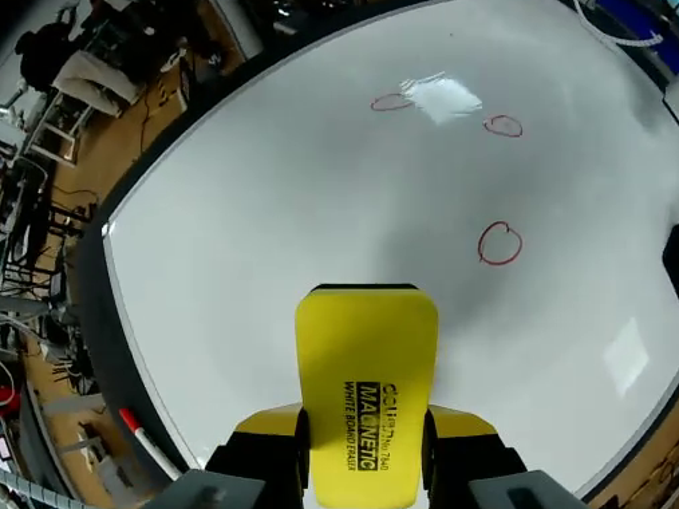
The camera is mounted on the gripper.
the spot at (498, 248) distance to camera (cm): 19.1
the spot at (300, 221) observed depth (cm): 23.0
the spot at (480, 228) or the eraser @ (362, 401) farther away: spot at (480, 228)
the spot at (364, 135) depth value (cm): 23.6
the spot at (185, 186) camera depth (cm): 27.3
